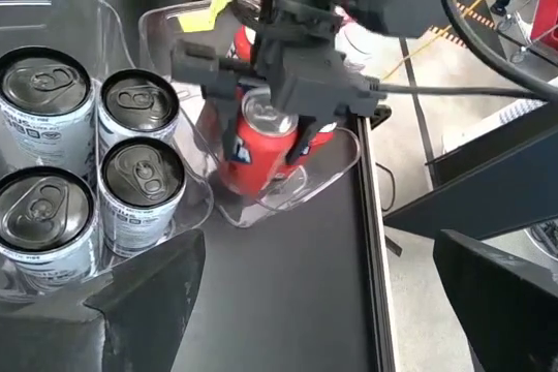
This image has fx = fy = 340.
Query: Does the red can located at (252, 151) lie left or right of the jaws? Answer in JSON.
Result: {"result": "left"}
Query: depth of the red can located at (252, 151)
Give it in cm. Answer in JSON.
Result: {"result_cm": 31.6}
